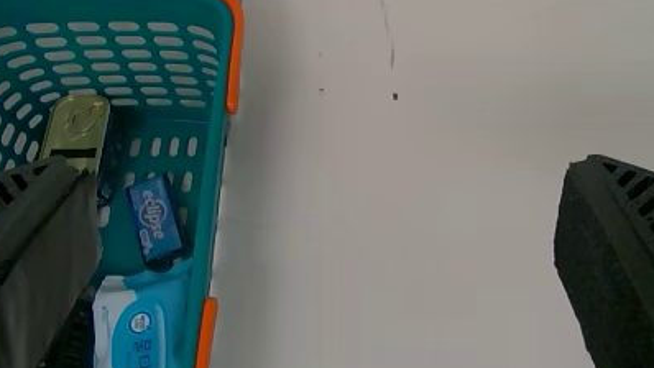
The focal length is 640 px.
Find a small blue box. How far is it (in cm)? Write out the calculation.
Pixel: (150, 202)
Edge pixels: (145, 182), (168, 268)
Apparent size = √((168 - 145)² + (268 - 182)²) = 89 px
True size ≈ 8.2 cm
Depth = focal length × true size / apparent size = 640 × 8.2 / 89 = 59.0 cm
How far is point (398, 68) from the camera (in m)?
0.512
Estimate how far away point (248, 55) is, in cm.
51.7
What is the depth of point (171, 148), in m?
0.628
